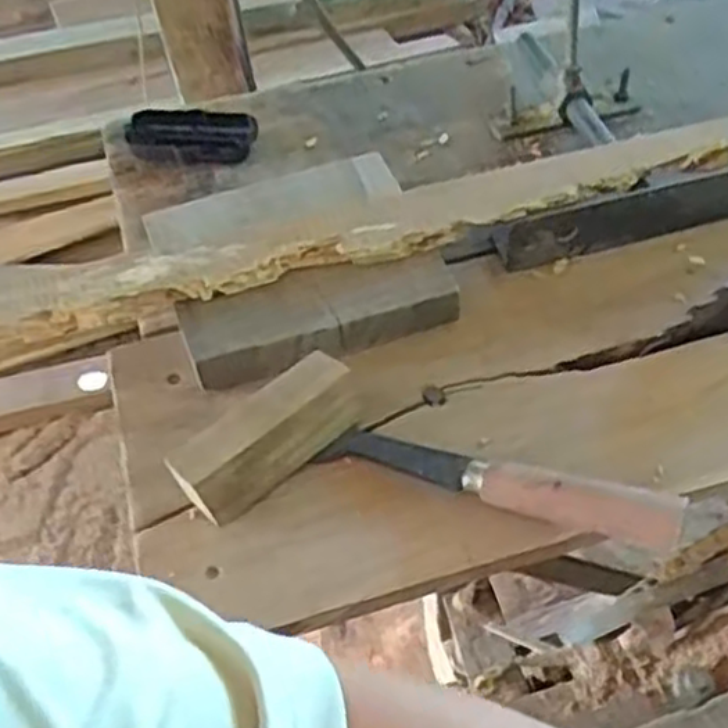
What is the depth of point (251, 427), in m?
0.58
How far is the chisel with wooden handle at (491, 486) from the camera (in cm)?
58.4
